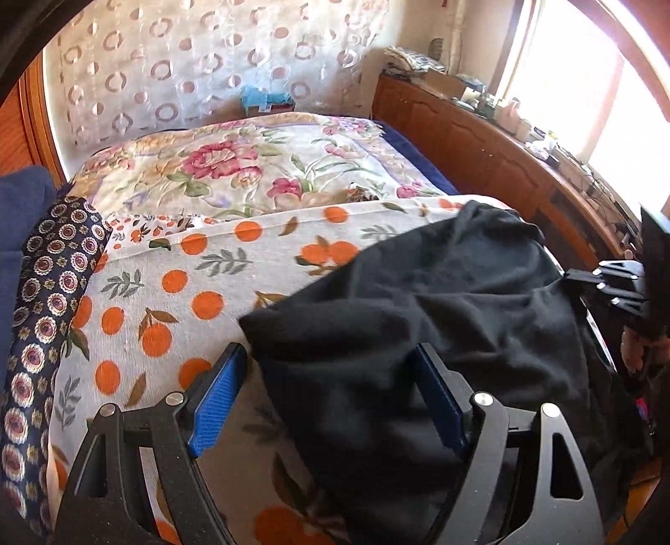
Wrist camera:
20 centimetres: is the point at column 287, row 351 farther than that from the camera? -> Nope.
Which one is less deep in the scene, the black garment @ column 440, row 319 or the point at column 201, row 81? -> The black garment @ column 440, row 319, by the look of it.
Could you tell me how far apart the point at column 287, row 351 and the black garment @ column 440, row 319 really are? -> ~8.7 centimetres
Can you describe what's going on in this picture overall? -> This is a bedroom seen through a wide-angle camera, with gripper jaws in the foreground over a bed covered in patterned fabrics. A piece of dark cloth is spread on the bed, and another gripper is visible at the right edge. Behind the bed are a wall with a circle pattern and a wooden cabinet with a cluttered top beside a bright window.
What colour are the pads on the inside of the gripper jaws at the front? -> Blue
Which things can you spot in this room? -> I can see a bed with floral and orange-print fabrics, a dark cloth, black grippers, a wooden cabinet with assorted items on top, and a bright window.
